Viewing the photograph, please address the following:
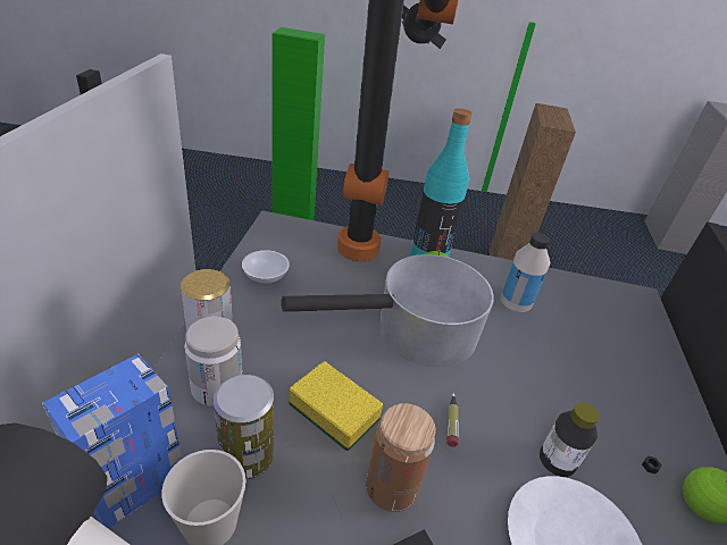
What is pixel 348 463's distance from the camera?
65.8cm

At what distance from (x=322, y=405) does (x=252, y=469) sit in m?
0.118

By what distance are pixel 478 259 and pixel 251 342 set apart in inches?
19.45

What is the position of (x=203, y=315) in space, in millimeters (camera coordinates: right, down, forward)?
(-219, 59, 711)

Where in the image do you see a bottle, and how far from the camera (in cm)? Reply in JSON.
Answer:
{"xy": [526, 274], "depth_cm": 88.2}

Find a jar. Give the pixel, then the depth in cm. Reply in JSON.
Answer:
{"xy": [400, 457], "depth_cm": 54.6}

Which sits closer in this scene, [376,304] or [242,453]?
[242,453]

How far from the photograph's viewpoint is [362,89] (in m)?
0.802

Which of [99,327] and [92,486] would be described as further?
[99,327]

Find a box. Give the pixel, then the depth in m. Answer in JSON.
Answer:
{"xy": [122, 433], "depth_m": 0.504}

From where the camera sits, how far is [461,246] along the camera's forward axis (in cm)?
267.0

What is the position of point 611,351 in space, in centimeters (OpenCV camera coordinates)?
(42.1, 13.4, 87.6)

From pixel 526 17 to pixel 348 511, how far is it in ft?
8.675

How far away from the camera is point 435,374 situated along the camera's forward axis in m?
0.793

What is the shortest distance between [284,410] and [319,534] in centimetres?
17.5

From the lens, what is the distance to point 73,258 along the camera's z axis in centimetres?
79.2

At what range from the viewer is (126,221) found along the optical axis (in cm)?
91.7

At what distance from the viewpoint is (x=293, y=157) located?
7.303 feet

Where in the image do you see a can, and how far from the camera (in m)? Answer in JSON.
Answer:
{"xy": [245, 421], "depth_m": 0.553}

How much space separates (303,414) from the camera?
2.306 ft

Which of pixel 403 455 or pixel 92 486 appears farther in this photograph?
pixel 403 455
